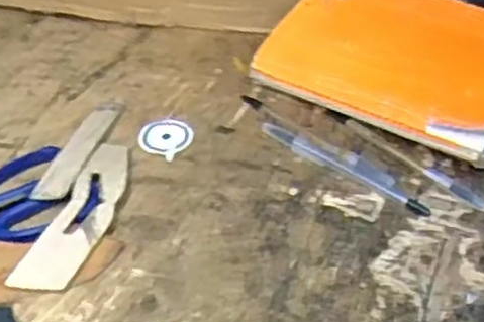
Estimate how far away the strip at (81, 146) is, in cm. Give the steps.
Edge pixels: (109, 105), (44, 201)
Actual span ≈ 8.5 cm
Apparent span = √((109 − 44)² + (201 − 105)²) = 116 px
Focal length ≈ 740 px
Distance = focal length × actual span / apparent span = 740 × 8.5 / 116 = 54.2 cm
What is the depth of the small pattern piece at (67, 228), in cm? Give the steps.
Edge pixels: (127, 148), (27, 291)
Actual span ≈ 11.8 cm
Apparent span = √((127 − 27)² + (291 − 148)²) = 174 px
Distance = focal length × actual span / apparent span = 740 × 11.8 / 174 = 50.2 cm
